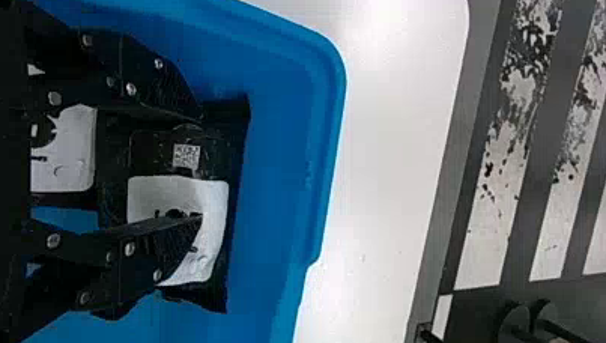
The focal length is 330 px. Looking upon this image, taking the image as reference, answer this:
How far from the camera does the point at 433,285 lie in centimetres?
156.6

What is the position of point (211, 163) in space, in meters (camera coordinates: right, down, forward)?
(-0.054, -0.005, 0.192)

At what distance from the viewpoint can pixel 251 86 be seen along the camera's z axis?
19.7 centimetres

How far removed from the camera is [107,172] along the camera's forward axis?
0.175 meters

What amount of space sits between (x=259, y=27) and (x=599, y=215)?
10.197ft

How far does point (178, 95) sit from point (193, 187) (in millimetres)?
50

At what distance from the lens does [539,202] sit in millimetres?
1909

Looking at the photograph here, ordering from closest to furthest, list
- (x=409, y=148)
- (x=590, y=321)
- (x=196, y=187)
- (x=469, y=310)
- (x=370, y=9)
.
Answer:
(x=196, y=187) < (x=370, y=9) < (x=409, y=148) < (x=469, y=310) < (x=590, y=321)

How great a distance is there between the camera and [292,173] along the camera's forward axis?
18.1cm

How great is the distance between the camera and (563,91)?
183.8 cm

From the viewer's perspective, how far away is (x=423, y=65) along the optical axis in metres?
0.290

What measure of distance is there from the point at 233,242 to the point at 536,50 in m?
2.014

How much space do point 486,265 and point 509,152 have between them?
0.620 meters

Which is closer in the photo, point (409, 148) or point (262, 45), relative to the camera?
point (262, 45)

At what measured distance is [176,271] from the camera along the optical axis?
0.180m

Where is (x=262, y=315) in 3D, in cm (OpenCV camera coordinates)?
(-2.4, 8.5, 19.3)

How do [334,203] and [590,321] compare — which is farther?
[590,321]
